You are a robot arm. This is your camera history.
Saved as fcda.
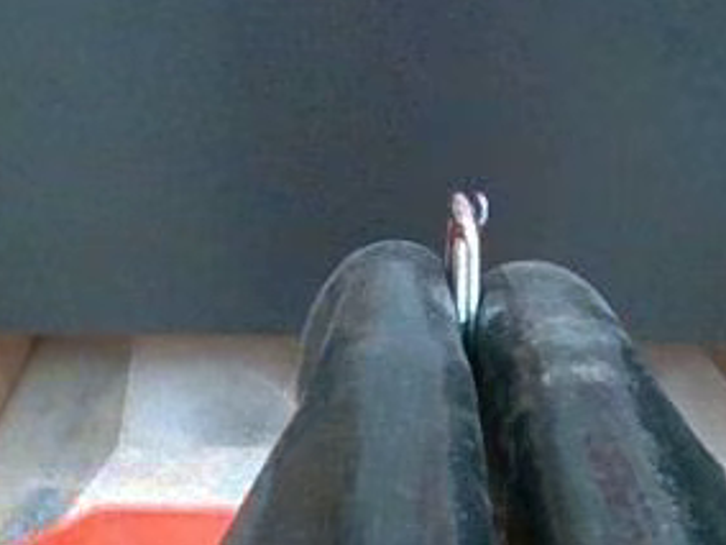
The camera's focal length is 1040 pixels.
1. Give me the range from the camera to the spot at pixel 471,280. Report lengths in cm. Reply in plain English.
I'd say 9.0 centimetres.
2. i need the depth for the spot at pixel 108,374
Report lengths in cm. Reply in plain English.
Approximately 114.8 centimetres.
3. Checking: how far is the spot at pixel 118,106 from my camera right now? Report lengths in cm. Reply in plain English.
71.8 centimetres.
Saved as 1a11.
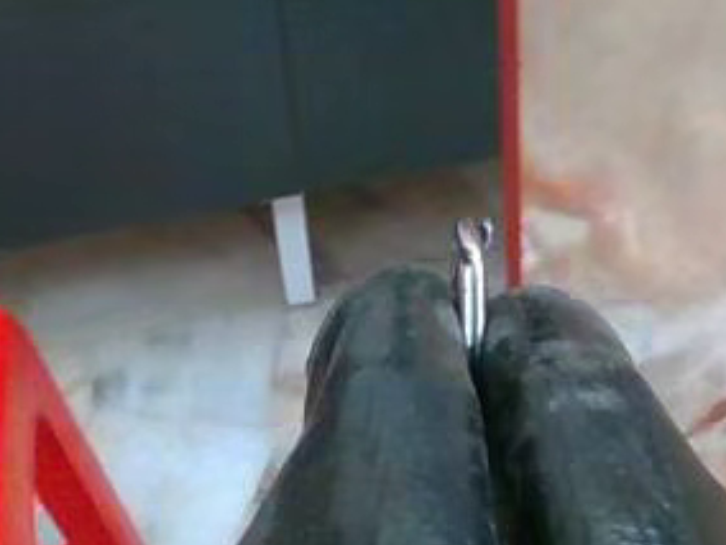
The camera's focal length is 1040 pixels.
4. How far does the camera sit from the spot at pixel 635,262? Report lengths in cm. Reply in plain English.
Maybe 47.8 centimetres.
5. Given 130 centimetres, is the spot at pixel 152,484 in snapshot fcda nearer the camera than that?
Yes.
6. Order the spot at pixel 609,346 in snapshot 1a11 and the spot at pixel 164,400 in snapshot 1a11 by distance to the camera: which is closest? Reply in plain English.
The closer one is the spot at pixel 609,346 in snapshot 1a11.
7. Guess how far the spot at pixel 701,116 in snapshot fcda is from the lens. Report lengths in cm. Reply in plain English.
Approximately 70.0 centimetres.
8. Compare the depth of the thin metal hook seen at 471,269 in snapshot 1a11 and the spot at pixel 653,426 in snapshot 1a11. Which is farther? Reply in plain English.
That would be the thin metal hook seen at 471,269 in snapshot 1a11.
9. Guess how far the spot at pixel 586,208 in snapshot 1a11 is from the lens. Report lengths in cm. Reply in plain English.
The spot at pixel 586,208 in snapshot 1a11 sits about 45.4 centimetres away.
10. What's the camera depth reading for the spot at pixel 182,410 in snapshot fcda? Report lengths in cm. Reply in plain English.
110.5 centimetres from the camera.
